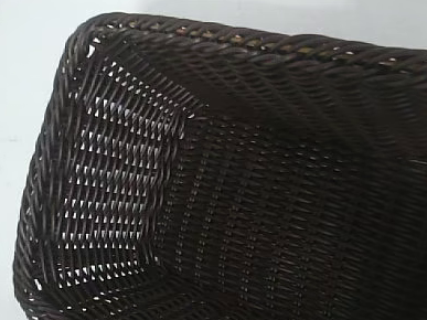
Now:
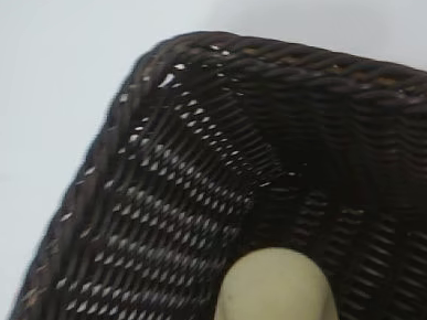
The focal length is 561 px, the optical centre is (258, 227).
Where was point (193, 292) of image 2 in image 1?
[149, 199]
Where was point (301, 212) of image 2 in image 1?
[217, 132]
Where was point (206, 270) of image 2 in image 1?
[156, 183]
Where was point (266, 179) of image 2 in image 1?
[191, 111]
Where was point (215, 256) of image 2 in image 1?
[160, 172]
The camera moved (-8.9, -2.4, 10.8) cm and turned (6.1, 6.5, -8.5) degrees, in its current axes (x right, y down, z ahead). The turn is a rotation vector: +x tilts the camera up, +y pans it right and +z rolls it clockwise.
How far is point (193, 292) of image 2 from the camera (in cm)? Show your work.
Match in image 1: (149, 199)
Lens distortion: small
With the camera's turn undone = (149, 199) rotated by (-6.1, -6.5, 8.5) degrees = (83, 238)
Shift in x = 83 - 193 = -110 px
Pixels from centre = 83 - 258 = -175 px
Depth = (focal length * move right - pixels from centre * move ahead) / shift = (561 * (-8.9) - (-175) * 10.8) / (-110) = (-4992.9 - (-1890)) / (-110) = -3102.9 / (-110) = 28.2 cm
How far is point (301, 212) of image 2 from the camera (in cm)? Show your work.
Match in image 1: (217, 132)
Lens distortion: small
With the camera's turn undone = (217, 132) rotated by (-6.1, -6.5, 8.5) degrees = (164, 182)
Shift in x = 164 - 301 = -137 px
Pixels from centre = 164 - 258 = -94 px
Depth = (focal length * move right - pixels from centre * move ahead) / shift = (561 * (-8.9) - (-94) * 10.8) / (-137) = (-4992.9 - (-1015.2)) / (-137) = -3977.7 / (-137) = 29.0 cm
